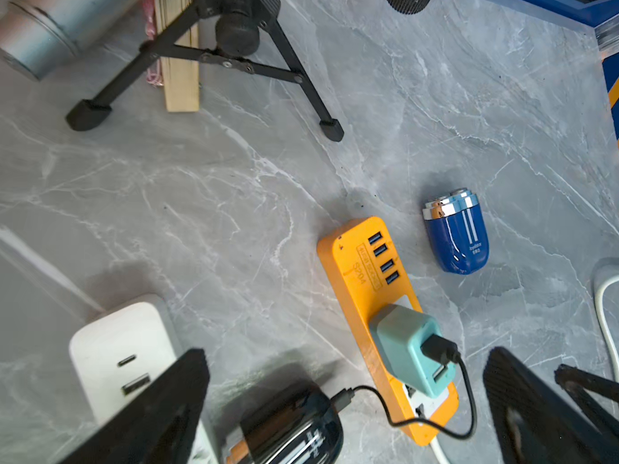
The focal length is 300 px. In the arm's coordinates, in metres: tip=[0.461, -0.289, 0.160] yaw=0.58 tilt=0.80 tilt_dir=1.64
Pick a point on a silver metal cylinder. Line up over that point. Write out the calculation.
Silver metal cylinder: at (80, 2)
Where the gripper would land: (261, 306)
Offset right in the picture ≈ -0.111 m
Offset up in the picture ≈ 0.155 m
Picture right, in the arm's axes = (cos(yaw), sin(yaw)) = (cos(0.58), sin(0.58)) = (0.836, 0.548)
Picture up, in the arm's axes = (-sin(yaw), cos(yaw)) = (-0.548, 0.836)
Move = offset right × picture right + offset up × picture up = -0.111 × (0.836, 0.548) + 0.155 × (-0.548, 0.836) = (-0.178, 0.069) m
Goal = tip + move = (0.461, -0.289) + (-0.178, 0.069) = (0.283, -0.220) m
Distance to move = √((-0.178)² + 0.069²) = 0.191 m
Already lined up (within 0.02 m)? 0.191 ≥ 0.02, so no
